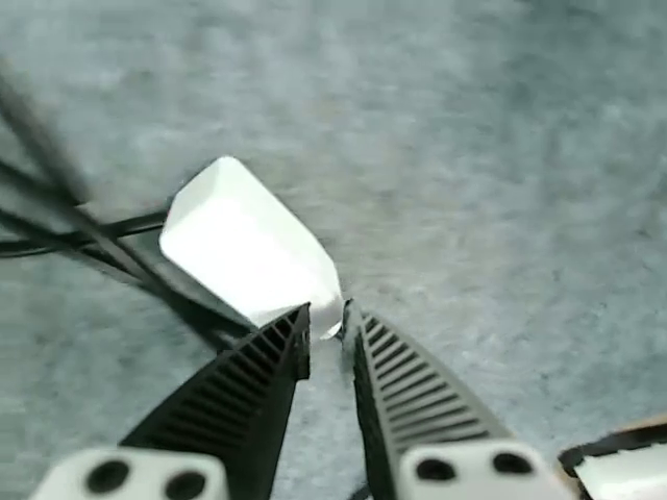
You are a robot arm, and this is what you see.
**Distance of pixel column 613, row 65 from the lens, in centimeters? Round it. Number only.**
12

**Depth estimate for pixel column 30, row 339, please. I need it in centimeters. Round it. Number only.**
14

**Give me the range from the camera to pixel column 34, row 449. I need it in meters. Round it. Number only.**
0.17

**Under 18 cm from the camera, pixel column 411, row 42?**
Yes.

